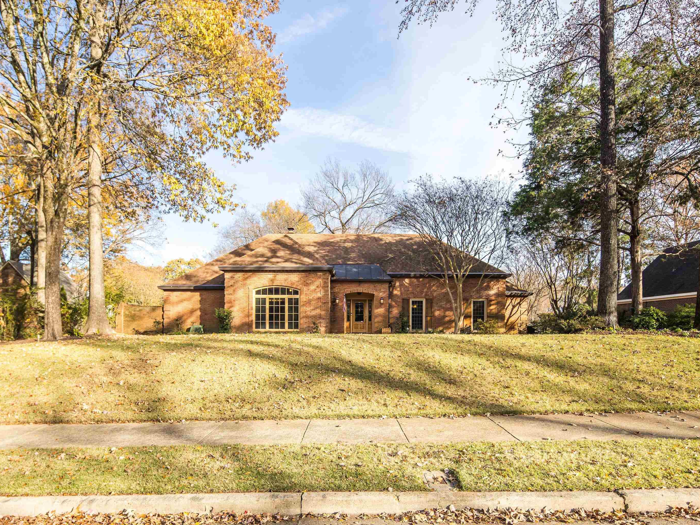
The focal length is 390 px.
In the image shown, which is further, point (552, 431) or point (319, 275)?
point (319, 275)

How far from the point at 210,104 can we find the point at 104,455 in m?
9.46

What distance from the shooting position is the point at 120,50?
11.4 m

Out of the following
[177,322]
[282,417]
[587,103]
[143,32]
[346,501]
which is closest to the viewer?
[346,501]

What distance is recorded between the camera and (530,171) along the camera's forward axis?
2056 cm

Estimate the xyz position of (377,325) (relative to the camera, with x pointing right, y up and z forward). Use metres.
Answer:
(1.56, -3.51, 21.55)

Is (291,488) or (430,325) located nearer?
(291,488)

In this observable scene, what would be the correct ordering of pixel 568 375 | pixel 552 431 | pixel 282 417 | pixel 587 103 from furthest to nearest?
pixel 587 103 > pixel 568 375 > pixel 282 417 > pixel 552 431

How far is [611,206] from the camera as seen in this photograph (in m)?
12.2

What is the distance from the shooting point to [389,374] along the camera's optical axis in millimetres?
8746

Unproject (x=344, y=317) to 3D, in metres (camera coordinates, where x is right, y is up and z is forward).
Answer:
(-0.26, -3.01, 21.01)

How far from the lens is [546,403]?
23.7 feet

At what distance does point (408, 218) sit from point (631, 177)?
9.98 meters

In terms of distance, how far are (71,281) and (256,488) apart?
3885 centimetres

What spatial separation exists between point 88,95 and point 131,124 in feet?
4.28

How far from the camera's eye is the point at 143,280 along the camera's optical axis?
136 feet

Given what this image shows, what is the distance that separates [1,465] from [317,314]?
14.8 m

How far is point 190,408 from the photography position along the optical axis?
7.31 m

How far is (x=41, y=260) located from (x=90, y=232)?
9.95 m

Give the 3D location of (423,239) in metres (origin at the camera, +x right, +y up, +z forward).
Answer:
(3.98, 1.22, 20.95)

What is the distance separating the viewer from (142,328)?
73.0ft

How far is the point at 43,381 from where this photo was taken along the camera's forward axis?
322 inches
